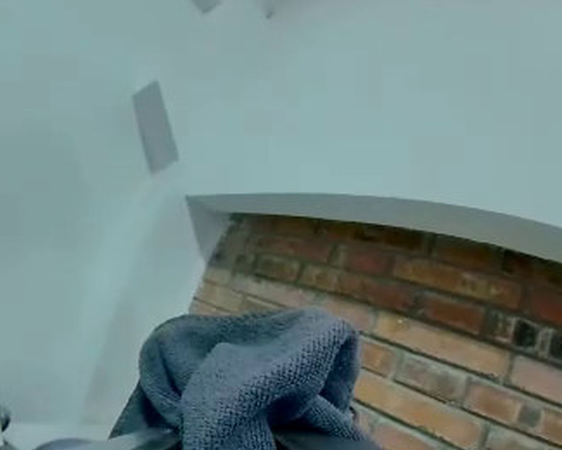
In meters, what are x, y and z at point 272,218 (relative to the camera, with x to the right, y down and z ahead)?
(-0.022, -0.017, 0.718)

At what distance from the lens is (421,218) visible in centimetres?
43.4

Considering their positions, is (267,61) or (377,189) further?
(267,61)

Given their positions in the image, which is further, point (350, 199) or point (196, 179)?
point (196, 179)

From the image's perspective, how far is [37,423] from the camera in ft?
1.056

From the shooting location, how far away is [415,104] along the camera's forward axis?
0.480 meters

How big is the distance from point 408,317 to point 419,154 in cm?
27.4

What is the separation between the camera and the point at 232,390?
0.071 m

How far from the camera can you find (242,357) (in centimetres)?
8.4

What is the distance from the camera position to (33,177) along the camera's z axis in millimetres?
478

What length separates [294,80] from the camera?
0.671m

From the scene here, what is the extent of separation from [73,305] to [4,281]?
0.177 metres

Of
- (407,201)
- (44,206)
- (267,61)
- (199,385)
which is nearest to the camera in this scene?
(199,385)

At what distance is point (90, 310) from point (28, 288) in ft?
0.535

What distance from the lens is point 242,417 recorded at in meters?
0.067

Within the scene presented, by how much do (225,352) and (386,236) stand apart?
517mm

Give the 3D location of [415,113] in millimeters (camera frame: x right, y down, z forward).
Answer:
(244, -207, 470)
